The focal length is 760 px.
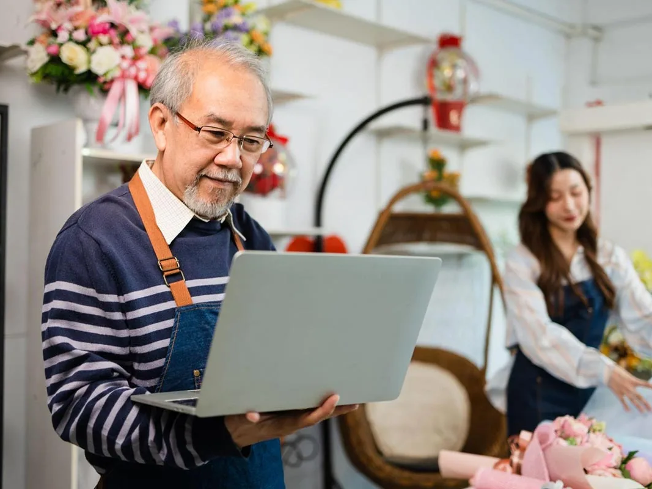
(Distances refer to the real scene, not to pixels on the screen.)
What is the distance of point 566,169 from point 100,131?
161 centimetres

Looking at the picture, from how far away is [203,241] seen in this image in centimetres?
143

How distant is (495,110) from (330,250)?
1644 mm

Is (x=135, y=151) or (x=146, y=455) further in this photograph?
(x=135, y=151)

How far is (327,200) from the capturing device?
3479 millimetres

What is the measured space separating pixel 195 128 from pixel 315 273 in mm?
434

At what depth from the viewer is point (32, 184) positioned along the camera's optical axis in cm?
235

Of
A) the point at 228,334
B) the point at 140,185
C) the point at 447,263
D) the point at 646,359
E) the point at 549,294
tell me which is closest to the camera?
the point at 228,334

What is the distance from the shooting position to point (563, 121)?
385cm

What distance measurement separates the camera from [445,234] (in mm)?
3723

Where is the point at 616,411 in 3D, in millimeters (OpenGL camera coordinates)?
(831, -476, -2174)

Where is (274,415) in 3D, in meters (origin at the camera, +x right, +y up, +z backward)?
(-0.08, -0.25, -1.12)

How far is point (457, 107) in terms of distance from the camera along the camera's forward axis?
3.62m

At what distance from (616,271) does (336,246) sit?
116 cm

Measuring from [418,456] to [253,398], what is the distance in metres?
2.52

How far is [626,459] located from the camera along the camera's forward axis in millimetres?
1753

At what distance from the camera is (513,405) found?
281 cm

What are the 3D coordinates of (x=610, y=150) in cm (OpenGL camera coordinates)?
(141, 47, -379)

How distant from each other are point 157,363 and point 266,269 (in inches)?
16.5

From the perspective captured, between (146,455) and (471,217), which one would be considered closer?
(146,455)

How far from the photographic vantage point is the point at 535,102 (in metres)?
4.69

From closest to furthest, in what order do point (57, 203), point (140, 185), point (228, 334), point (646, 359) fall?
point (228, 334), point (140, 185), point (57, 203), point (646, 359)

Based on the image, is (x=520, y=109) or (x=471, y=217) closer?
(x=471, y=217)
